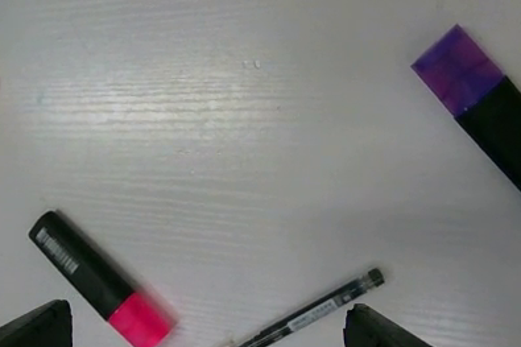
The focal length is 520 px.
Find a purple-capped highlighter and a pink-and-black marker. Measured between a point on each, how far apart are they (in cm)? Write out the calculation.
Purple-capped highlighter: at (483, 99), depth ≈ 23.1 cm
Pink-and-black marker: at (104, 286), depth ≈ 31.0 cm
Offset in the image plane ≈ 20.9 cm
Depth offset = 31.0 - 23.1 = 7.9 cm
Total distance = √(offset in the image plane² + depth offset²) = √(20.9² + 7.9²) = 22.3 cm
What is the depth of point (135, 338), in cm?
31.2
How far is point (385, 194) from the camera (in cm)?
26.7
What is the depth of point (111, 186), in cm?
30.7
